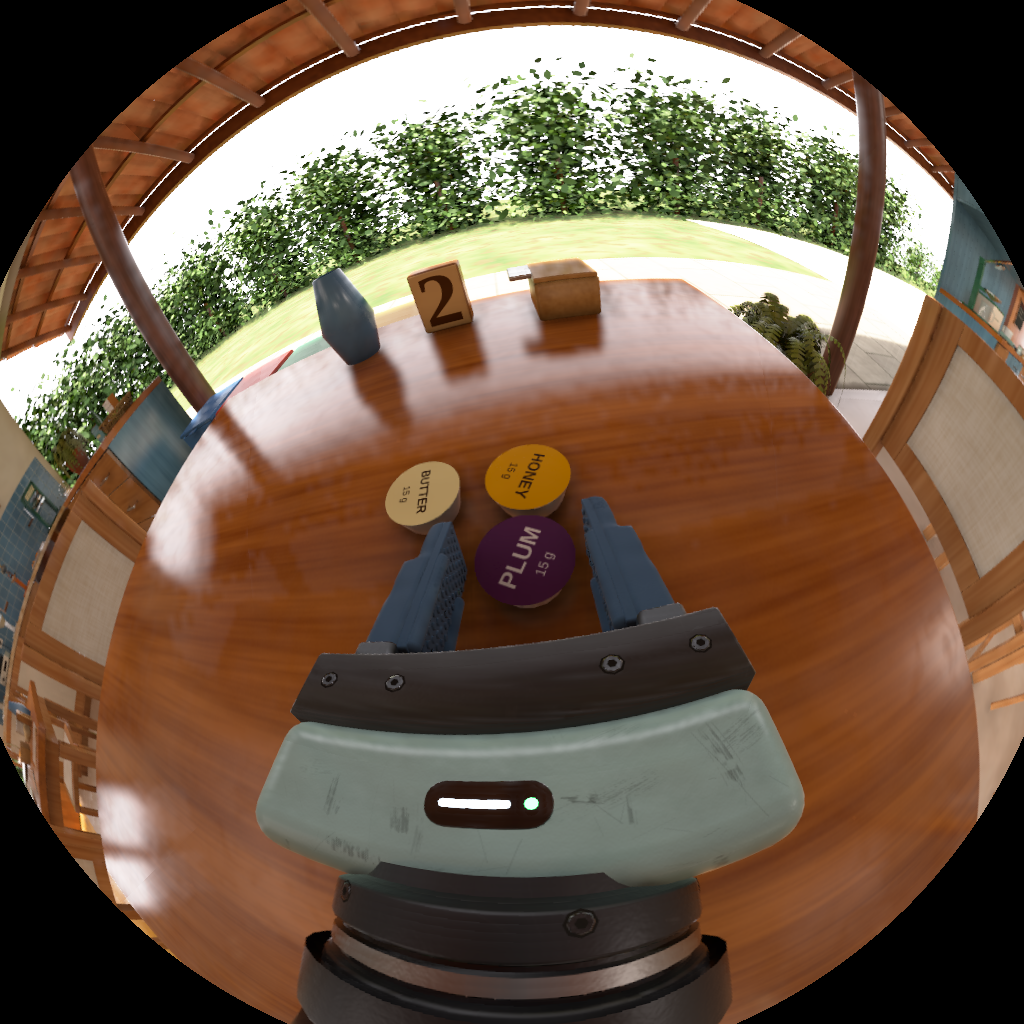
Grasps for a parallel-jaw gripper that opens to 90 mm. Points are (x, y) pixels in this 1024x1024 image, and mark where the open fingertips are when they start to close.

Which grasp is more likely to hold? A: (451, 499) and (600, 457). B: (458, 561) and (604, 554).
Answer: B

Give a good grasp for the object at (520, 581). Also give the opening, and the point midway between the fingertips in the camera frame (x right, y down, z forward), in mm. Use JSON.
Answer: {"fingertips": [[475, 530], [587, 524]], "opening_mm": 58, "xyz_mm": [9, 8, 170]}

